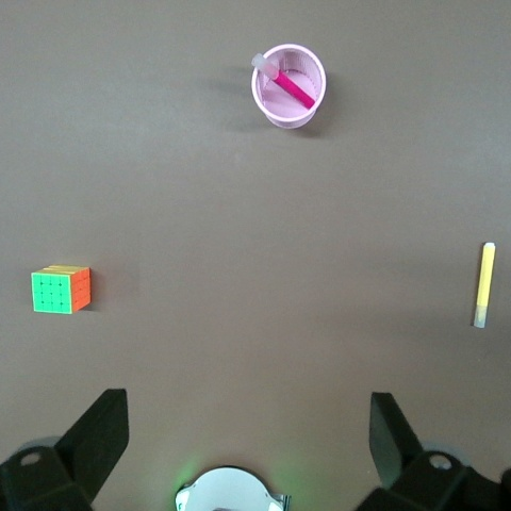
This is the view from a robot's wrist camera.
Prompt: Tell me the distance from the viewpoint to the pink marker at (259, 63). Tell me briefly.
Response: Maybe 0.485 m.

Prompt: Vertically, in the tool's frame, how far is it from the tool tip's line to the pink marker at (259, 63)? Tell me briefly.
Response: Looks like 0.265 m up.

